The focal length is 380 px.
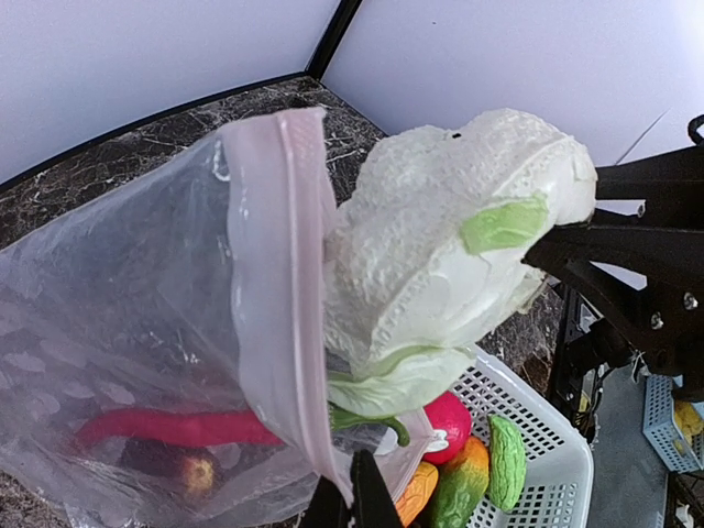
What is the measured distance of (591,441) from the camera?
487 mm

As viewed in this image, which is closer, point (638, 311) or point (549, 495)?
point (638, 311)

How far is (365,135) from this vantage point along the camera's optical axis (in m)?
0.674

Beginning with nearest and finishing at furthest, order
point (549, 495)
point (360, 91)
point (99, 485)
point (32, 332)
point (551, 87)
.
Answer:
point (99, 485) < point (32, 332) < point (549, 495) < point (551, 87) < point (360, 91)

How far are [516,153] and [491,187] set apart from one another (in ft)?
0.042

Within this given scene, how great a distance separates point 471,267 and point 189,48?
540 mm

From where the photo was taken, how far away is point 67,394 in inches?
8.21

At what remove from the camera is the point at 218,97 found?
0.555 m

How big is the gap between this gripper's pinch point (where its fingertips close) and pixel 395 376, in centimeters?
3.5

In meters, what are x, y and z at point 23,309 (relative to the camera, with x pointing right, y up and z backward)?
(-0.244, -0.034, -0.215)

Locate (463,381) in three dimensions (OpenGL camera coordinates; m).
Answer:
(0.121, -0.116, -0.353)

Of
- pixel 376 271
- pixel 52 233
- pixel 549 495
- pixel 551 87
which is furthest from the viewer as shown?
pixel 551 87

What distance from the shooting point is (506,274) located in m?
0.100

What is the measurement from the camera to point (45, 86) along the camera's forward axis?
0.299 m

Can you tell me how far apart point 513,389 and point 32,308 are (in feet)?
1.424

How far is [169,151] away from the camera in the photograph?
0.450 m

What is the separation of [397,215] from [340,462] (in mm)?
65

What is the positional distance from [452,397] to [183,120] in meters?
0.503

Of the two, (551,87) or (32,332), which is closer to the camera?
(32,332)

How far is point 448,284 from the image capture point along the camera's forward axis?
0.094 metres

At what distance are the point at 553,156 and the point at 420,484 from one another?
0.307 m

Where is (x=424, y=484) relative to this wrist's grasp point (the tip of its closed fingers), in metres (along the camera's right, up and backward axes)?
(0.071, -0.143, -0.204)

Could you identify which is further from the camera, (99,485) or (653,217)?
(99,485)

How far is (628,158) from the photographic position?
1.741 feet

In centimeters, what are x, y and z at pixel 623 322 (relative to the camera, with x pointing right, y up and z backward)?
(10.8, -2.2, -11.7)

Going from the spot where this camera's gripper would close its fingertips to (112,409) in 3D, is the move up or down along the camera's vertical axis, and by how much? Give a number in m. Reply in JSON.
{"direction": "down", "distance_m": 0.048}

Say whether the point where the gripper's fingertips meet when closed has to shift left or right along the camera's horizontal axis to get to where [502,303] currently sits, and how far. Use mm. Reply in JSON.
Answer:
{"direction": "right", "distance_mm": 46}
